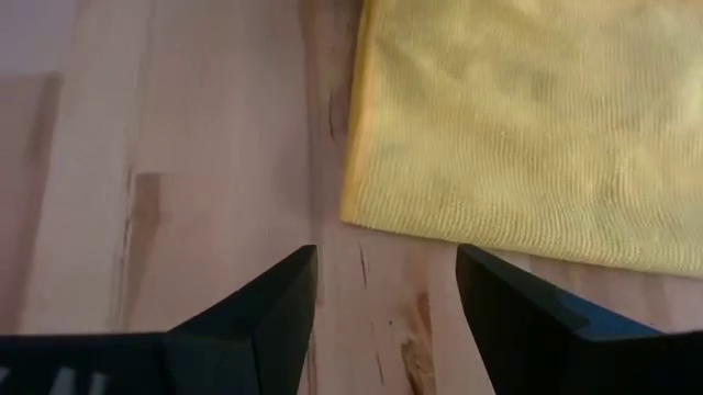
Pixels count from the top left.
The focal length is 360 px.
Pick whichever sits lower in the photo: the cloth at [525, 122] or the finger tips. the finger tips
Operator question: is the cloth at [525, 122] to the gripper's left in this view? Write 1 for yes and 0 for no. 0
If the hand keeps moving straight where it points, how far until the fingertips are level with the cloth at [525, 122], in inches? 3 inches
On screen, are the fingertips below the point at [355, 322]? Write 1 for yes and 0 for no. 0
